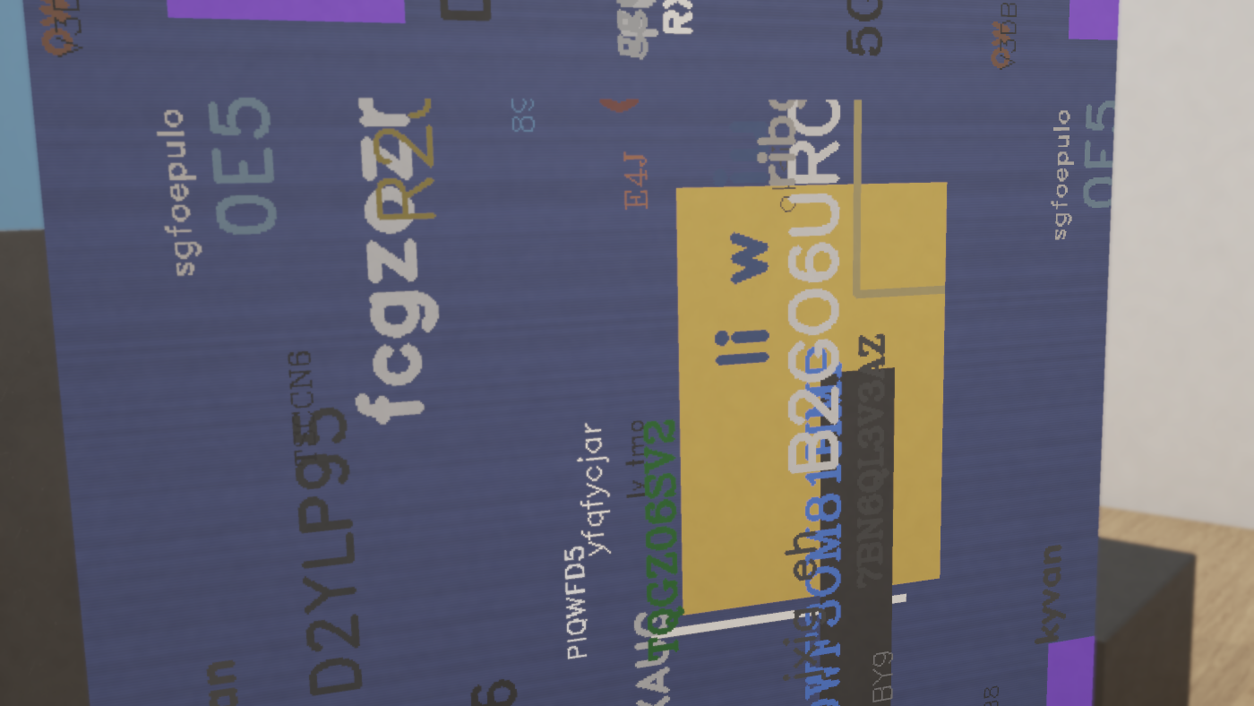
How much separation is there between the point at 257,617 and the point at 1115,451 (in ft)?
10.20

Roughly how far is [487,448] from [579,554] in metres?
0.03

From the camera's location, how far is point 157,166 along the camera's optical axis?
19.1cm

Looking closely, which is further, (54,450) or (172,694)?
(54,450)

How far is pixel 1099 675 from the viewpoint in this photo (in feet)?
4.74

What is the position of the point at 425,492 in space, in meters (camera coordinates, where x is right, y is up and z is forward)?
(-0.038, -0.026, 0.212)

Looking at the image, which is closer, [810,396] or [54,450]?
[810,396]

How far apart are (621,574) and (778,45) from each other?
0.364 feet

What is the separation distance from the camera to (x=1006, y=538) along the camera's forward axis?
10.05 inches

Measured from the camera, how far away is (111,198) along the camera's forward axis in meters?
0.19

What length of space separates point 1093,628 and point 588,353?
0.14m

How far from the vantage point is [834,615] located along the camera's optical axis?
0.800ft

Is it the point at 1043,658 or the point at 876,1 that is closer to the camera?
the point at 876,1

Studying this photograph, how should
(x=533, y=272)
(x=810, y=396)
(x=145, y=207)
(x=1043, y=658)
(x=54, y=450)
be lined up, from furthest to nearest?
(x=54, y=450), (x=1043, y=658), (x=810, y=396), (x=533, y=272), (x=145, y=207)

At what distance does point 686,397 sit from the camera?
0.23 metres

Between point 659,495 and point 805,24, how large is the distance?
9.9 centimetres

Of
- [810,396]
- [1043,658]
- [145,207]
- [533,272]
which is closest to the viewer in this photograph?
[145,207]

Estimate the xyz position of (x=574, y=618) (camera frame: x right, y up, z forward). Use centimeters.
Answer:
(-1.1, -5.3, 22.5)

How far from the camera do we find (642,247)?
0.720ft

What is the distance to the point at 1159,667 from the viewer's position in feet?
5.38

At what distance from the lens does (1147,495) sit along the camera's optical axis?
2.95 meters

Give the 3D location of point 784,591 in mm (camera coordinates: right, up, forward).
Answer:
(34, -51, 239)

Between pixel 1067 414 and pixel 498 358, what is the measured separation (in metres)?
0.13
